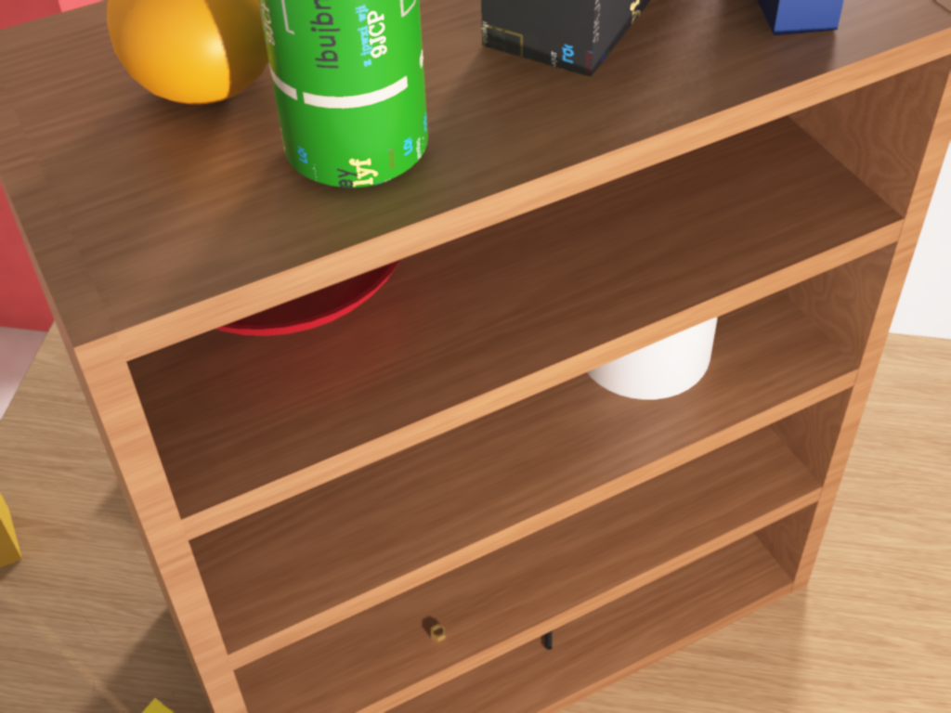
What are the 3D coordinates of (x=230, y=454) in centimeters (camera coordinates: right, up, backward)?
(-12.4, -4.9, -64.0)

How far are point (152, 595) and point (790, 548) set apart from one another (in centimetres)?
53.1

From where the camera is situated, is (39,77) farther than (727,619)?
No

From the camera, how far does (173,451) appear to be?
0.643 meters

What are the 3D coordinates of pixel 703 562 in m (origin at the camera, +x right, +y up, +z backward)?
(0.190, -0.172, -1.059)

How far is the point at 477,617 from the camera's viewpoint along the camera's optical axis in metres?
0.877

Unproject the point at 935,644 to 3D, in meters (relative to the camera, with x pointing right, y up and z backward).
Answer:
(0.371, -0.232, -1.022)

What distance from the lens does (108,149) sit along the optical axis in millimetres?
593

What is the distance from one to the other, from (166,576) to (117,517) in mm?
514

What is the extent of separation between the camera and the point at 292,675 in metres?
0.852

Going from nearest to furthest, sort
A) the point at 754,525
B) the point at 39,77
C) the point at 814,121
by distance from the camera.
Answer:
the point at 39,77, the point at 814,121, the point at 754,525

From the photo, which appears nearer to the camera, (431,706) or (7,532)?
(431,706)

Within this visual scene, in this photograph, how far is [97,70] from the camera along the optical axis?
636 mm

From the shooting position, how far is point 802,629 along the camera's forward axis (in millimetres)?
1034

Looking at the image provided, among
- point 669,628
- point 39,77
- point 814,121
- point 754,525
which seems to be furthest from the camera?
point 669,628

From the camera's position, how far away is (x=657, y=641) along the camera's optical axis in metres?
1.010

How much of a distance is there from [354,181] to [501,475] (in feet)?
0.939

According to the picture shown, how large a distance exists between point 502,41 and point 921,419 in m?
0.709

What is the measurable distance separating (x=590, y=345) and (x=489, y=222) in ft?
0.435

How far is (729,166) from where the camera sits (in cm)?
78.0

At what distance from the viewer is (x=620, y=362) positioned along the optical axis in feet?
2.662

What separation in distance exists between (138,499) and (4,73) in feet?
0.747

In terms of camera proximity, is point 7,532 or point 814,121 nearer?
point 814,121
